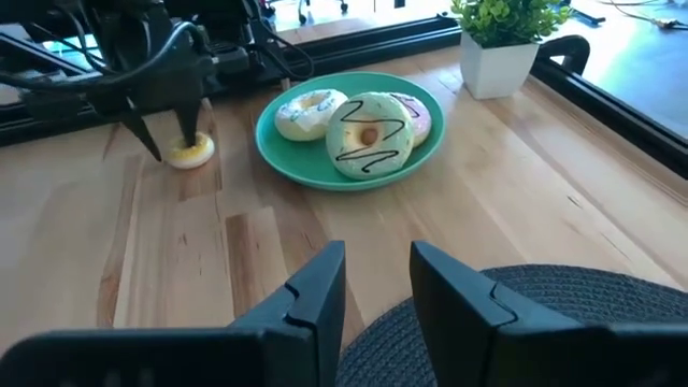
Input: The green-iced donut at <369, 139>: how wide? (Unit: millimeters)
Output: 80
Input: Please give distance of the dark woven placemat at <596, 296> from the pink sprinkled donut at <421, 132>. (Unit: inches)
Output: 7.7
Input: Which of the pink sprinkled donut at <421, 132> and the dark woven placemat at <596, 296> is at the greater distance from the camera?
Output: pink sprinkled donut
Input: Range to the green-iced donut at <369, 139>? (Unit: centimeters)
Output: 32.3
